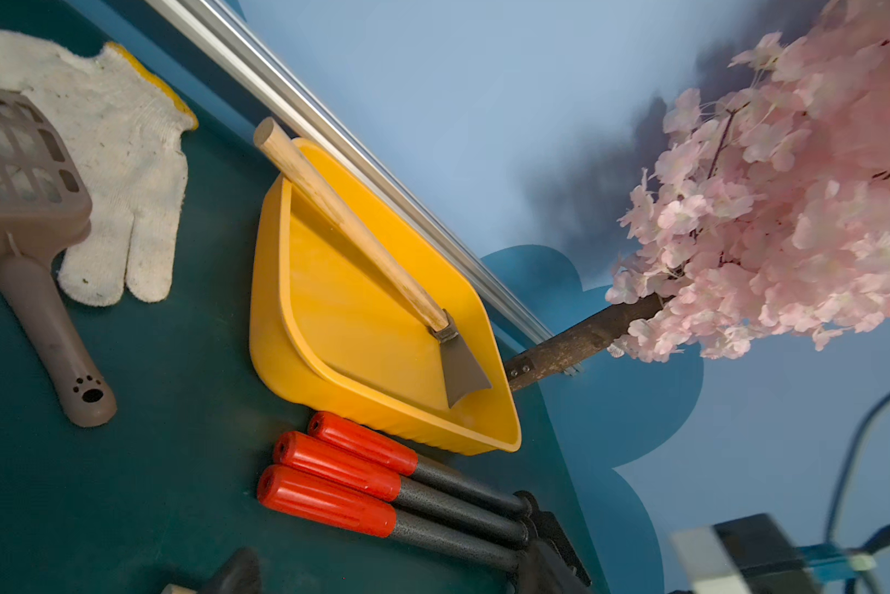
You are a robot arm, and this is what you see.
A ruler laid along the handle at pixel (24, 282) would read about nine centimetres.
